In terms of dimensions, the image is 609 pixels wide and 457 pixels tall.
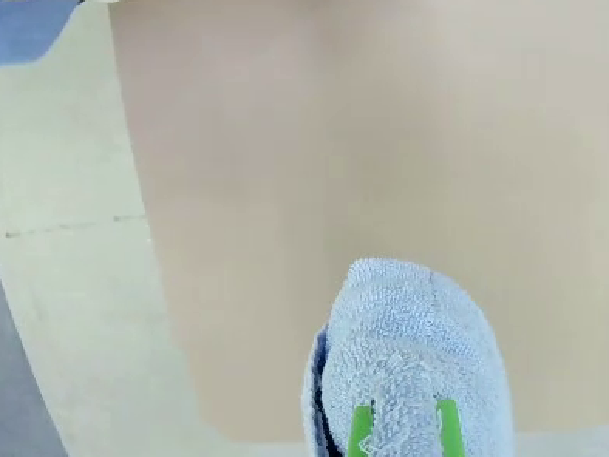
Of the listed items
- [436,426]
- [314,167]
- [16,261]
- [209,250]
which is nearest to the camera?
[436,426]

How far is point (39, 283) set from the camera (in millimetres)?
1608

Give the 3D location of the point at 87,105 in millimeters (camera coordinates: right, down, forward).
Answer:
(-574, -332, 1389)

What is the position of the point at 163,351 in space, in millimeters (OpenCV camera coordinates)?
(-424, 357, 1602)

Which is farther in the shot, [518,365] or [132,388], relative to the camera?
[132,388]

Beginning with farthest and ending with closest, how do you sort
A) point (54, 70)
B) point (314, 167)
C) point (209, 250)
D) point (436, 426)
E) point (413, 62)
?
point (54, 70) > point (209, 250) > point (314, 167) > point (413, 62) > point (436, 426)

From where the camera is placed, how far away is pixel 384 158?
436 millimetres

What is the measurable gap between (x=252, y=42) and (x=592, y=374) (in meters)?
0.42

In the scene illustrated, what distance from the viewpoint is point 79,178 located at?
1460 millimetres

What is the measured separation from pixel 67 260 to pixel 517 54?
4.804ft

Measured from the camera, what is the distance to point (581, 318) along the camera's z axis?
44.9 centimetres

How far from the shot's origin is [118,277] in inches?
60.80

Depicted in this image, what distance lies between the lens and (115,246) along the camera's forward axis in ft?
4.96

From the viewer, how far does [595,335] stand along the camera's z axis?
1.483 ft

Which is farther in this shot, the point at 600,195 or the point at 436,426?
the point at 600,195

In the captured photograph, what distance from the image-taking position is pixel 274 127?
0.44 meters

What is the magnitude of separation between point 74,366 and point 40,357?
138 millimetres

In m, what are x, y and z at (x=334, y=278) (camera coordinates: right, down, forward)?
(0.026, 0.043, 0.476)

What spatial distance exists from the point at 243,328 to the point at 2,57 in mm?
442

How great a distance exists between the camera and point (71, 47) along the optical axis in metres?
1.34

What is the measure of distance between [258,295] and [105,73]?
3.553ft

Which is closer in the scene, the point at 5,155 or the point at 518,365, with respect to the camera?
the point at 518,365

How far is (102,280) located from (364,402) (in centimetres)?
154.5
